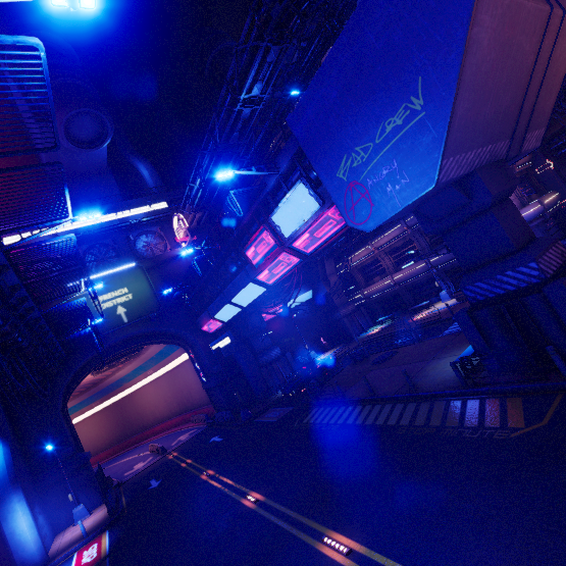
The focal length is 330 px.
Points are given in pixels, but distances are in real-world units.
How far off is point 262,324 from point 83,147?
2737 centimetres

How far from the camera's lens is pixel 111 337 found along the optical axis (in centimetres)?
3041

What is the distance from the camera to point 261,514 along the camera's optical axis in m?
12.6

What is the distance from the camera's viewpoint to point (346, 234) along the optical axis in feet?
57.5

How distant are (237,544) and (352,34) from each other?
17.8 m

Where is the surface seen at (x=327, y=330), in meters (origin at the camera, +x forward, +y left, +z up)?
(43.40, -5.83, -6.33)

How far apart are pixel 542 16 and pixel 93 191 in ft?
160

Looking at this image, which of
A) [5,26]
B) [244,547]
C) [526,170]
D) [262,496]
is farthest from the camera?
[5,26]

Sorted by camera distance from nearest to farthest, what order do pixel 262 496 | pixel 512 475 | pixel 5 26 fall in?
pixel 512 475 < pixel 262 496 < pixel 5 26

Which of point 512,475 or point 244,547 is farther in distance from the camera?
point 244,547

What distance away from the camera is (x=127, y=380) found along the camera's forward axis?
165 ft

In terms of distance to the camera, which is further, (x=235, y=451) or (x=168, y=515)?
(x=235, y=451)

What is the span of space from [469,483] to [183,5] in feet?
231

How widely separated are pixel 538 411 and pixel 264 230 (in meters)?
13.7

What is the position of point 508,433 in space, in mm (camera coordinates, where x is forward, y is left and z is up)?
(9999, -6670, -4483)

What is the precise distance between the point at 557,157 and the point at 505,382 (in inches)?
1344

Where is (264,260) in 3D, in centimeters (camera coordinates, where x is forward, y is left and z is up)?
(1942, 113, 134)

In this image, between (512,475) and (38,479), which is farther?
(38,479)

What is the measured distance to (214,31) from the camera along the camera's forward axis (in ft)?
159

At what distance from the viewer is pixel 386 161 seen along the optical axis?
11.5m

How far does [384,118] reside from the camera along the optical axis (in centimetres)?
1099

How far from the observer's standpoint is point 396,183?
37.7 ft

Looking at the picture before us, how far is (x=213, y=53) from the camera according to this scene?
156 feet
